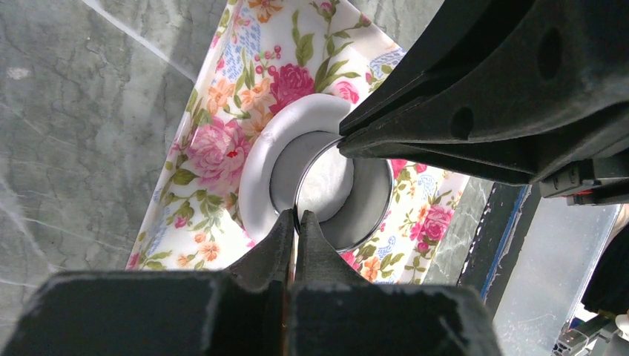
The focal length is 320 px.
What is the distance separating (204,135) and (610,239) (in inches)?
34.97

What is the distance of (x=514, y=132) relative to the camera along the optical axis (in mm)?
65

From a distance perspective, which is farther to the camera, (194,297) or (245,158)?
(245,158)

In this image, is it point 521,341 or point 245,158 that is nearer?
point 245,158

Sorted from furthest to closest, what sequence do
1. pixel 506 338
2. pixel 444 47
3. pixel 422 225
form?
pixel 506 338 → pixel 422 225 → pixel 444 47

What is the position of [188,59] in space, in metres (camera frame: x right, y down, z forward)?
(-0.052, -0.050, 0.133)

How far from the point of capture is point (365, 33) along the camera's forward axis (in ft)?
0.545

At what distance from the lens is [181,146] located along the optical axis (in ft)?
0.423

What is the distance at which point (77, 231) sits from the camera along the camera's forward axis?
0.423ft

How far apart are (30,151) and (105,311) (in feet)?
0.385

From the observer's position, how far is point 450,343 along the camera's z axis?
0.030m

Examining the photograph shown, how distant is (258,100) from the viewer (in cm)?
15.2

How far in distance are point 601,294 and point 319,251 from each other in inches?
39.55

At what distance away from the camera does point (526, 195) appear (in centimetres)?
35.0

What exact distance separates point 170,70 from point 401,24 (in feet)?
0.445

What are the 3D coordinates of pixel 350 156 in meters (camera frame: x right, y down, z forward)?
(0.017, -0.011, 0.152)

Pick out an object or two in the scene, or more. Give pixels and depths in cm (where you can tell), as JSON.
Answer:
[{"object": "metal ring cutter", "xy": [374, 211]}, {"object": "flattened white dough", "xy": [256, 170], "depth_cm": 14.6}]

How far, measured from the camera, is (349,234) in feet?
0.561
